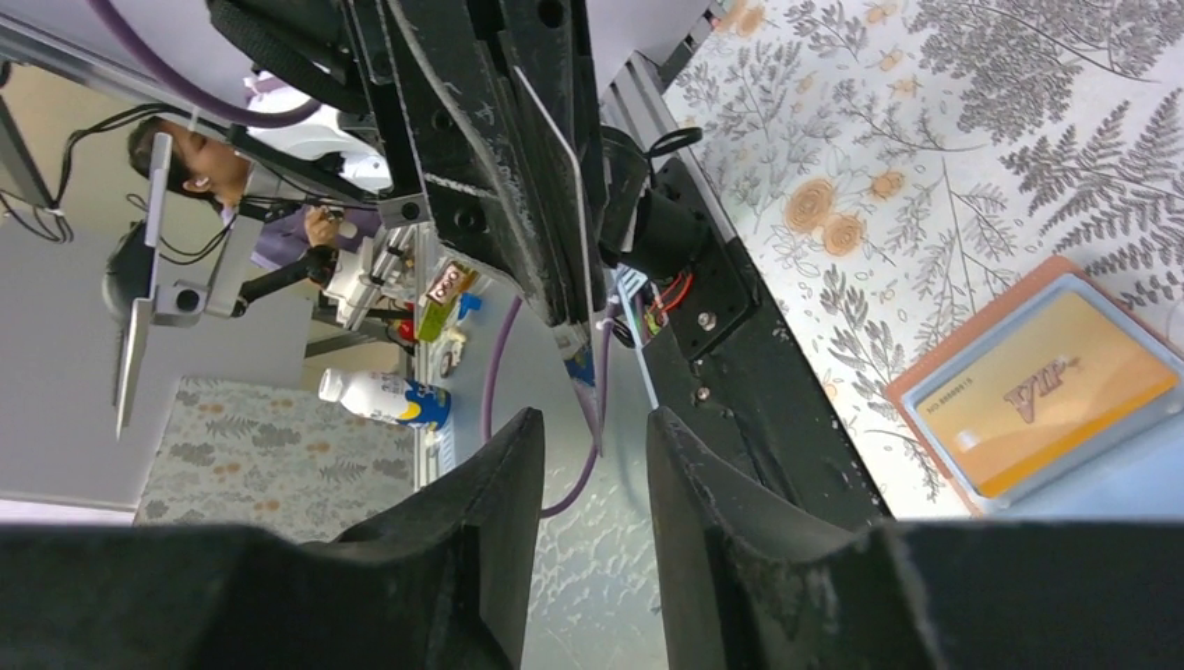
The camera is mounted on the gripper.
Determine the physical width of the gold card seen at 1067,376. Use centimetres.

Just about 5.4 cm.

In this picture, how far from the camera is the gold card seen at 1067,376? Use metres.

Somewhere near 0.257 m.

